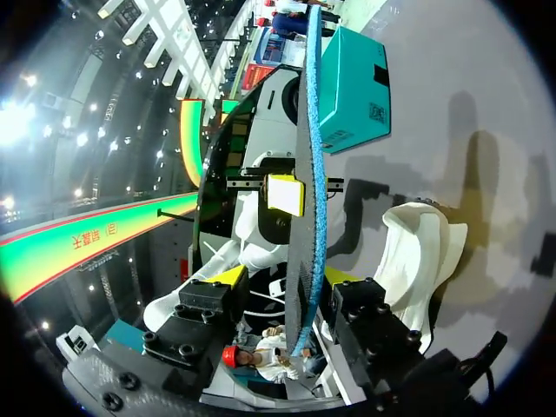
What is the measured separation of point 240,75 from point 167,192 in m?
5.35

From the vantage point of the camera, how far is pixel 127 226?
13.880 feet

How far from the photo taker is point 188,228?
5.85m

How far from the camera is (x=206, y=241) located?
264.6 centimetres

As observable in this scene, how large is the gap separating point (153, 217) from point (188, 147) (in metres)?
2.80

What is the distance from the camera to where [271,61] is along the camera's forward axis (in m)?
5.49

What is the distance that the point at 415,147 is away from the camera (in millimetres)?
261

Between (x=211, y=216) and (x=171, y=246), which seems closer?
(x=211, y=216)

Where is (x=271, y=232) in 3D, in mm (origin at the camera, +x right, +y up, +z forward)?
(-11, -42, 236)

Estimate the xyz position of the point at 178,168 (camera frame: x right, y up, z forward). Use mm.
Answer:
(-3712, 1178, 5942)

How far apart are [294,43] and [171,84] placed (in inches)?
181.78

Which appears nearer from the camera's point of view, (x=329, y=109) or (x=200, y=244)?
(x=329, y=109)

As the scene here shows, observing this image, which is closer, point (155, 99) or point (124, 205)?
point (124, 205)

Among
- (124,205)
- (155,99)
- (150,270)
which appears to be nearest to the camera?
(124,205)

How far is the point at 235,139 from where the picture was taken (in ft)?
8.54

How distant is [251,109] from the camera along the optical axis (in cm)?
250.1

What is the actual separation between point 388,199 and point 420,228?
204mm

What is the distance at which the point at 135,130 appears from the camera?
406.9cm

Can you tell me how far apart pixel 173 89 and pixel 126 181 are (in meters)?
3.69

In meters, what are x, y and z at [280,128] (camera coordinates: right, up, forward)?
(0.001, 1.038, 2.512)

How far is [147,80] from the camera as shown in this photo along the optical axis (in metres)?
3.78

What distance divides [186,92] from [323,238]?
7.70 metres

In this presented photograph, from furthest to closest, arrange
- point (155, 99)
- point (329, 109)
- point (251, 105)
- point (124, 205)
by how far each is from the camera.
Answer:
1. point (155, 99)
2. point (124, 205)
3. point (251, 105)
4. point (329, 109)
